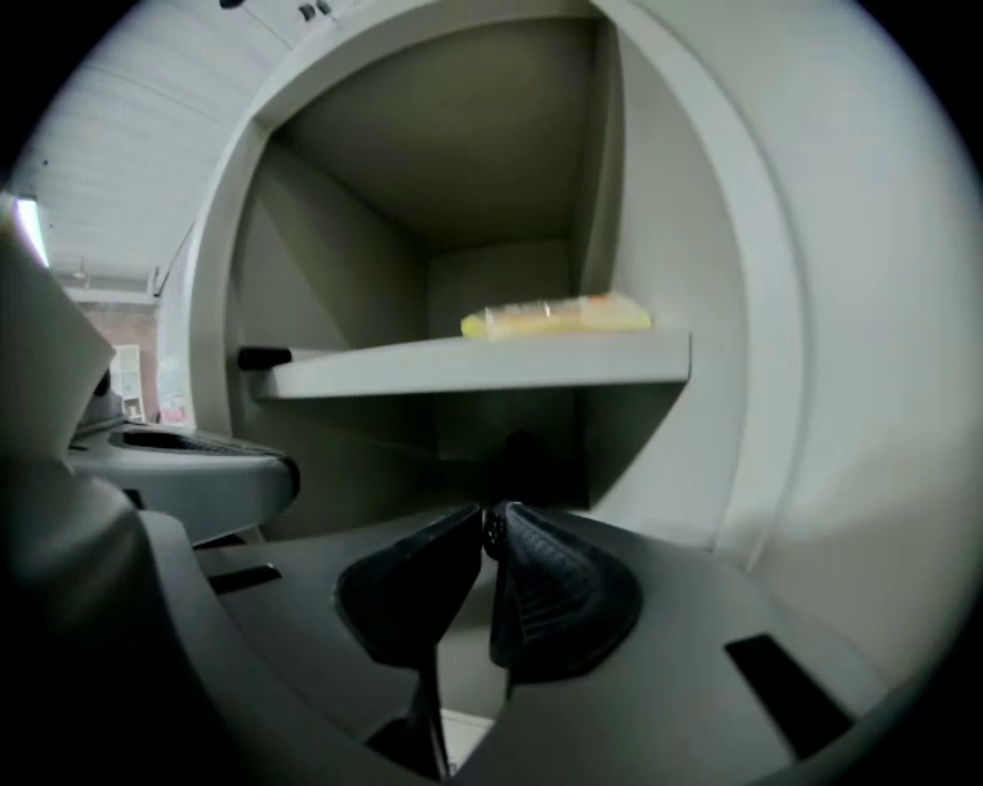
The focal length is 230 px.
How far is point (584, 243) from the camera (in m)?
0.260
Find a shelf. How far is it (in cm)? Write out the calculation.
Position in the image: (478, 367)
Edges: (472, 340), (474, 392)
Size in pixels = sqrt((474 - 472)^2 + (392 - 340)^2) = 52 px
True size: about 2.3 cm
Depth = focal length * true size / size in pixels = 230 * 2.3 / 52 = 10.2 cm
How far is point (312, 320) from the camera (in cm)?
20.1
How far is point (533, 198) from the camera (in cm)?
27.8
